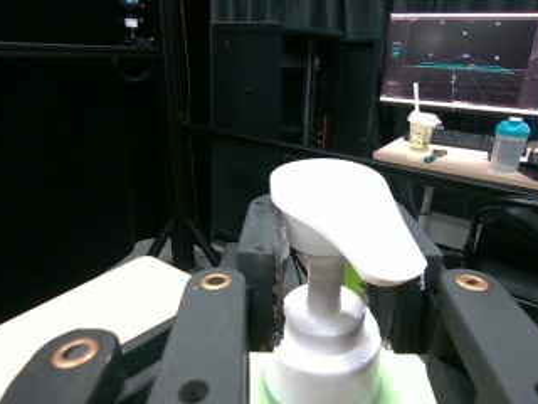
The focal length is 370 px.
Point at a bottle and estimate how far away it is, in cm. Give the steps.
Pixel: (511, 130)
Endpoints: (499, 170), (517, 118)
Apparent size = sqrt((517 - 499)^2 + (170 - 118)^2) = 55 px
Physical size: about 15.6 cm
Depth = focal length * physical size / apparent size = 370 * 15.6 / 55 = 104.9 cm
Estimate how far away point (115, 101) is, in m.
1.485
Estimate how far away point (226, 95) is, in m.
1.691
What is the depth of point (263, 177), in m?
1.751
